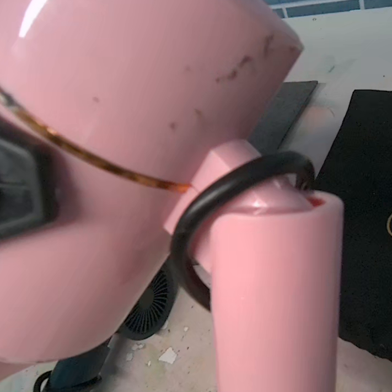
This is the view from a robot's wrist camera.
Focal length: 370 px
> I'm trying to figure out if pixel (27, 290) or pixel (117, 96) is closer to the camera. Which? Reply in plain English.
Pixel (117, 96) is nearer.
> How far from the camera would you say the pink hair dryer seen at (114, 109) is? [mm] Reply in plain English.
Somewhere near 73 mm.
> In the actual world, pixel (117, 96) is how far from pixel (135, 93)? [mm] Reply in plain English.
It's about 3 mm.
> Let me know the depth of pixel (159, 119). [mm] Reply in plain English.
Depth: 73 mm.
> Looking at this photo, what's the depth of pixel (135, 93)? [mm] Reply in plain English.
It's 71 mm away.
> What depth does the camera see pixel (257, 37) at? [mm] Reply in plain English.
Depth: 71 mm.
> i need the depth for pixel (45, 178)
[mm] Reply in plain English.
It's 75 mm away.
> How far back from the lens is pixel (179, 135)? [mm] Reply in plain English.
Looks like 75 mm.
